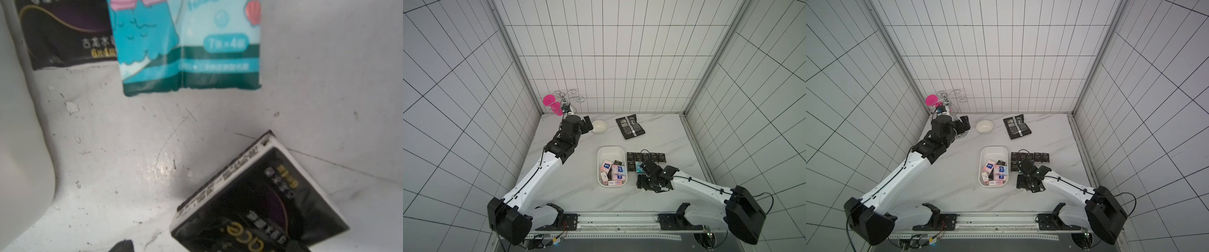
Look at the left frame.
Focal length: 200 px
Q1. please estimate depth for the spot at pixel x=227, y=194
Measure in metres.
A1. roughly 0.086 metres

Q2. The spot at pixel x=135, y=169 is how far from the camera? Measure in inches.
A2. roughly 4.8 inches

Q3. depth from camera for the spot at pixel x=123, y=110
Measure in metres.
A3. roughly 0.114 metres

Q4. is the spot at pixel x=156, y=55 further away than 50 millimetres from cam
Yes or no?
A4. yes

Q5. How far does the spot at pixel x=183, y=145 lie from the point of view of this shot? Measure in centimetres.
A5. roughly 10.9 centimetres

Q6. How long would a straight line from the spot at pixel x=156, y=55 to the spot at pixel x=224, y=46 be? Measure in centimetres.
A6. roughly 2.4 centimetres

